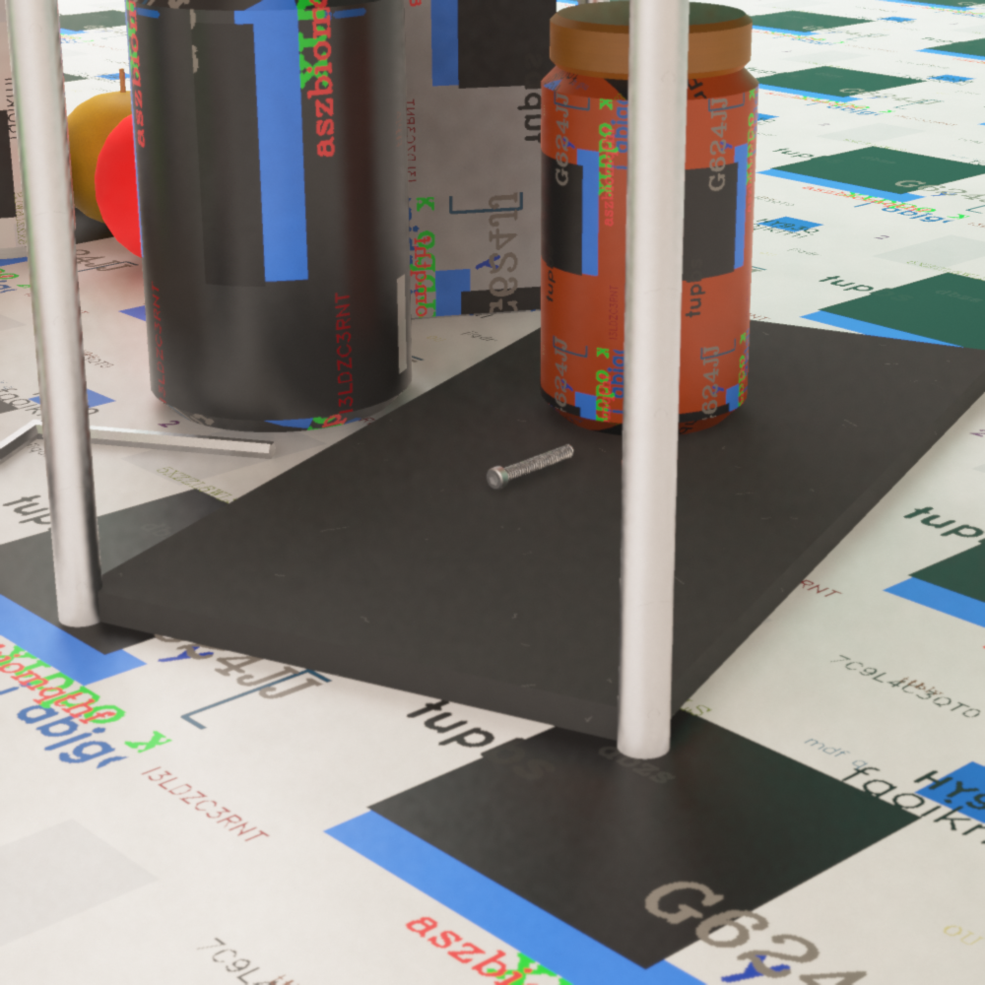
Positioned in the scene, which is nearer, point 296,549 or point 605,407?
point 296,549

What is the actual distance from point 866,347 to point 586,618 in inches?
9.70

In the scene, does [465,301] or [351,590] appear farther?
[465,301]

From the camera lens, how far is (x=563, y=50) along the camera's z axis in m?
0.593

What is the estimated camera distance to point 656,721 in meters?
0.447

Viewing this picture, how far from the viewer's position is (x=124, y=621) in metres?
0.515

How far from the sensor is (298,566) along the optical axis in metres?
0.530

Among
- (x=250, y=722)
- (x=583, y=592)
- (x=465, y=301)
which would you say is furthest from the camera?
(x=465, y=301)

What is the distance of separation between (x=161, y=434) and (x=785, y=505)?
7.68 inches

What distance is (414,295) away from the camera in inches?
30.25

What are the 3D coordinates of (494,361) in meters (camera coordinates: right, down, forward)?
(0.001, -0.044, 0.695)

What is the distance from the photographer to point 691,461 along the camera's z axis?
0.602 m

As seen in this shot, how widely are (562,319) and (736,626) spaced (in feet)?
0.491

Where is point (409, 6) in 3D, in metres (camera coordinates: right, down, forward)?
(-0.029, -0.171, 0.731)

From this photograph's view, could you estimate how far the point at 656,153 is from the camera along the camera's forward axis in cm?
40.3

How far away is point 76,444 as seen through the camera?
1.640 feet

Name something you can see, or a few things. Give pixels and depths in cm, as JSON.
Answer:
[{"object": "jar", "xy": [599, 215], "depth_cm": 59.6}]

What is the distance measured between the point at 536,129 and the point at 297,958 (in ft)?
1.441
